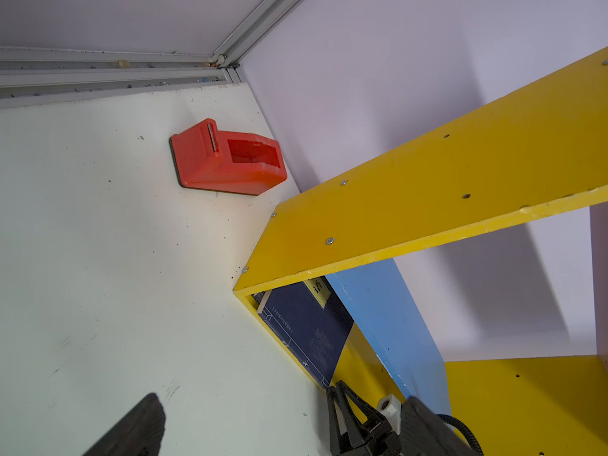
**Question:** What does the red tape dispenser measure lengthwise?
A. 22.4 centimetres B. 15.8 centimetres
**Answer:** B

